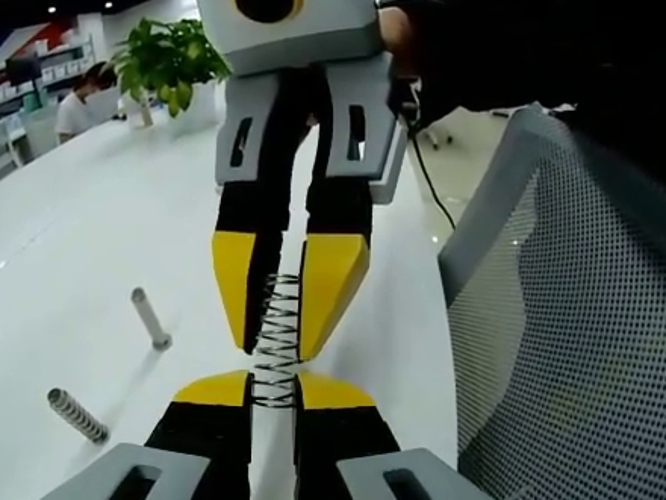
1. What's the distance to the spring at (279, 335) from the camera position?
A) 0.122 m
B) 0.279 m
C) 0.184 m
A
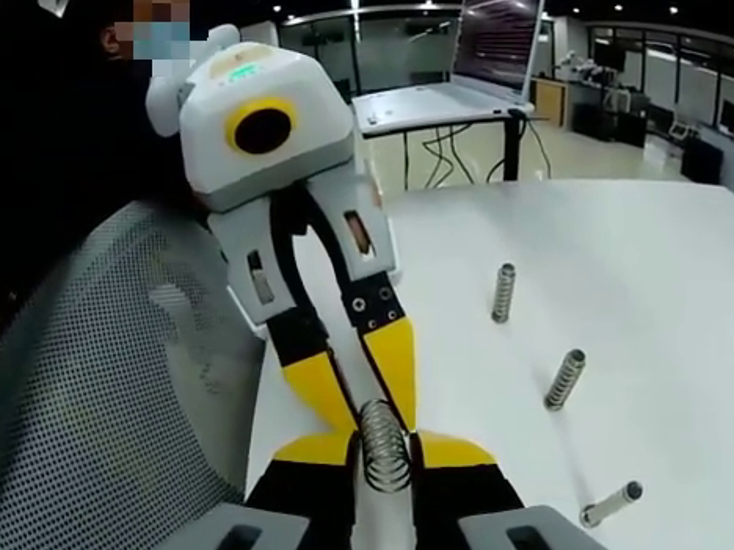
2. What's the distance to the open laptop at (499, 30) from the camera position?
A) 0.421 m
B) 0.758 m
A
